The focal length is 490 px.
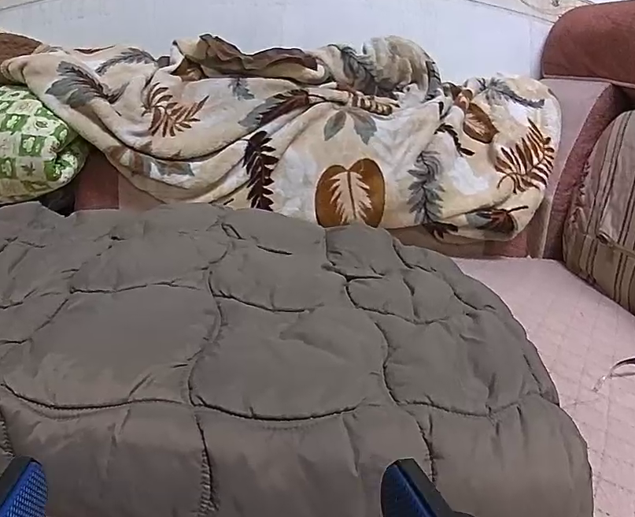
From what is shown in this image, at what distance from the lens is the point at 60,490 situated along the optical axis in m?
0.179

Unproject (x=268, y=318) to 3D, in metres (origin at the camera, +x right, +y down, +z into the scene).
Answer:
(-0.028, 0.034, 0.275)

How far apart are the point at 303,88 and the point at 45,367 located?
722 millimetres

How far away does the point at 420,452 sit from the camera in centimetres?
19.9

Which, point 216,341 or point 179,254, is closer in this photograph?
point 216,341

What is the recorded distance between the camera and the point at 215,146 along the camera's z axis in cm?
74.5

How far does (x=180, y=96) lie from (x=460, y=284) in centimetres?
62.6

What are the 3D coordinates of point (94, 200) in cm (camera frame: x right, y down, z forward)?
(-37.7, -10.9, 76.9)

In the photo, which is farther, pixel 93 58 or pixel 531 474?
pixel 93 58

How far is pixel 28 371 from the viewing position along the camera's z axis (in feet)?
0.650

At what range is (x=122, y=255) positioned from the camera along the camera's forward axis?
0.323 metres

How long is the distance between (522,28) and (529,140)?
0.436 meters

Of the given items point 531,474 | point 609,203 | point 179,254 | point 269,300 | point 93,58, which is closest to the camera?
point 531,474

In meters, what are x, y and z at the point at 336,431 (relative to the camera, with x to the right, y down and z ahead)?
(0.010, 0.074, 0.201)

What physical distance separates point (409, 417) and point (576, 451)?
0.317 feet

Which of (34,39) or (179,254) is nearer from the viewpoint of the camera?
(179,254)

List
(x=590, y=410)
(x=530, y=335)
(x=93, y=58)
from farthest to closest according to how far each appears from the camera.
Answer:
1. (x=93, y=58)
2. (x=530, y=335)
3. (x=590, y=410)

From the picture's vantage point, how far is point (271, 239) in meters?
0.388

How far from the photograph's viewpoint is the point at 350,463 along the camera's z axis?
0.192 meters

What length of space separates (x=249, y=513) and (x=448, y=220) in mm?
628

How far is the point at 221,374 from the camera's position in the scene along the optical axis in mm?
220

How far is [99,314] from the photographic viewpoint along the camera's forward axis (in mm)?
247

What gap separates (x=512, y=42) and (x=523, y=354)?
1.020 metres
